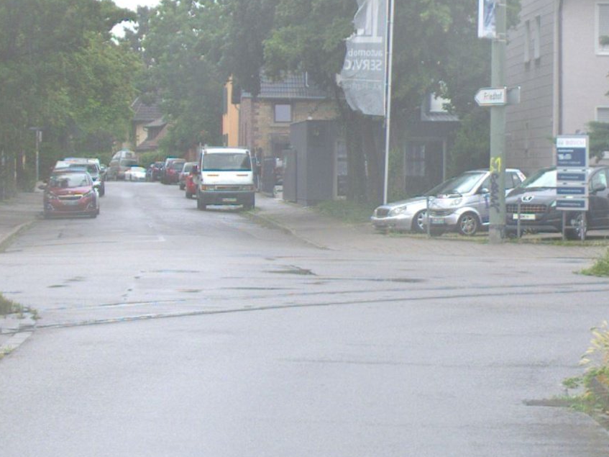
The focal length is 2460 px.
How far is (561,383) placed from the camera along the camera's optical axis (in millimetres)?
18933

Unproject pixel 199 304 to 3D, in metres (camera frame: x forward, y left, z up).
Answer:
(26.95, 1.15, -0.83)

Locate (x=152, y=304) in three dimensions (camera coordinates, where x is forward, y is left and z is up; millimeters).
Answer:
(26838, 1661, -828)

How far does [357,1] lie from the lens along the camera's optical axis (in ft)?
217

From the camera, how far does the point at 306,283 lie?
3189 centimetres

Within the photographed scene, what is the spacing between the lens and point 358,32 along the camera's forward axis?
65.5 meters

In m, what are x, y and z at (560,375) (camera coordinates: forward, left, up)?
(19.76, -2.05, -1.17)

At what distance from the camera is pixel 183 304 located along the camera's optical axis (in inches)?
1060

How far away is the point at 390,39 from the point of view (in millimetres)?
62834

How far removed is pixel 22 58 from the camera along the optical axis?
244 feet

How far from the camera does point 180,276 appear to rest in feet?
110

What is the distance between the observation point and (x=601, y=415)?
16.5m
